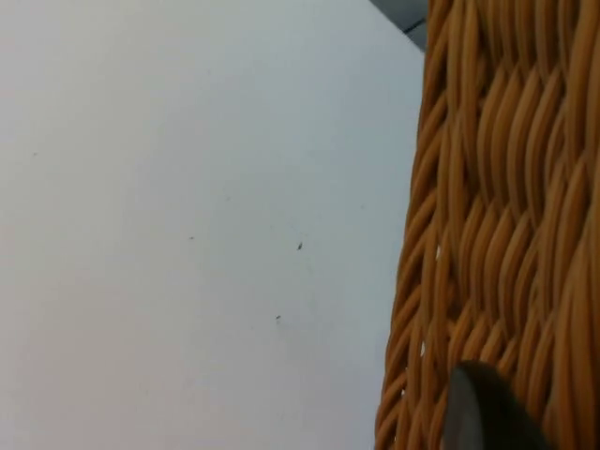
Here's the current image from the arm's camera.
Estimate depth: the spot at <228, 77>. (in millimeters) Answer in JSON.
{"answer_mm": 393}

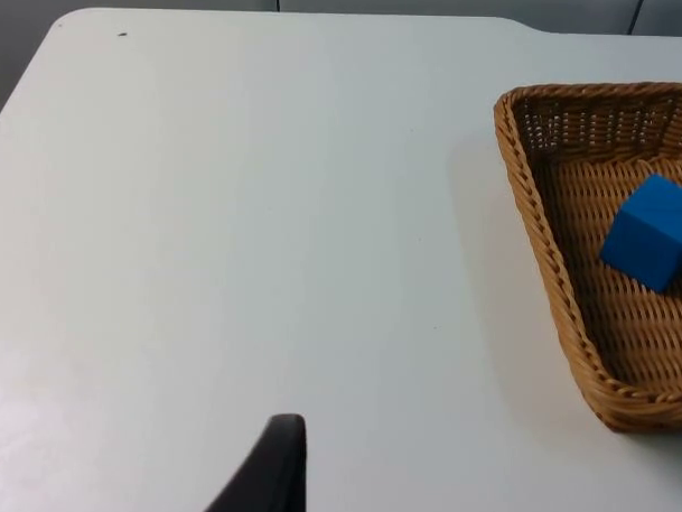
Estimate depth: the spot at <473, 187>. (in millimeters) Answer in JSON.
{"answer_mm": 577}

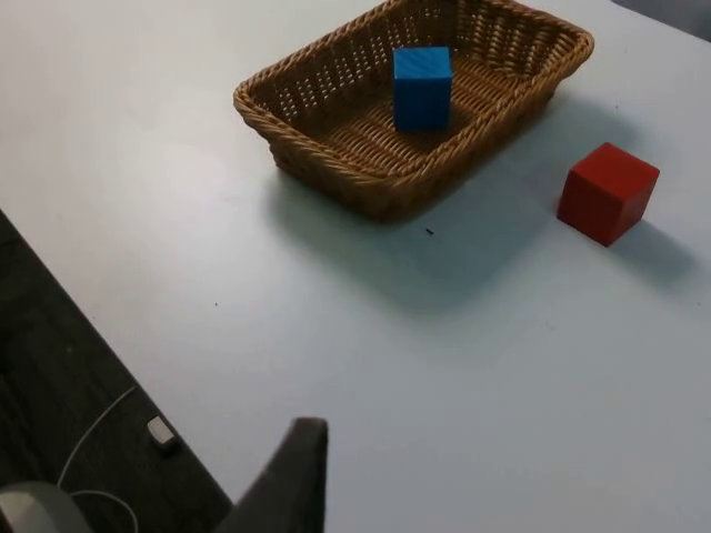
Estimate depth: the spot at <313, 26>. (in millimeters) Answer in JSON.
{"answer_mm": 777}

